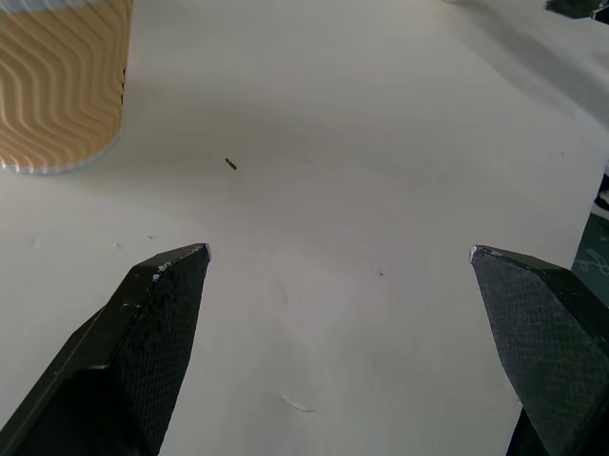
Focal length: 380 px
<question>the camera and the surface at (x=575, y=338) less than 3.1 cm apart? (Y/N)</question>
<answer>N</answer>
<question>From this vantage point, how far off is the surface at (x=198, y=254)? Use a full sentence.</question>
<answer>The z-distance from the camera to the surface at (x=198, y=254) is 9.3 cm.</answer>
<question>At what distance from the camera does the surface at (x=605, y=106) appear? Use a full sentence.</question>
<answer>From the lens, the surface at (x=605, y=106) is about 33.2 cm away.</answer>
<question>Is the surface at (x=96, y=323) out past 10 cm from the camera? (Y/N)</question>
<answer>N</answer>
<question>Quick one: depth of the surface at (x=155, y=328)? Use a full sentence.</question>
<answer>The range from the camera to the surface at (x=155, y=328) is 6.8 cm.</answer>
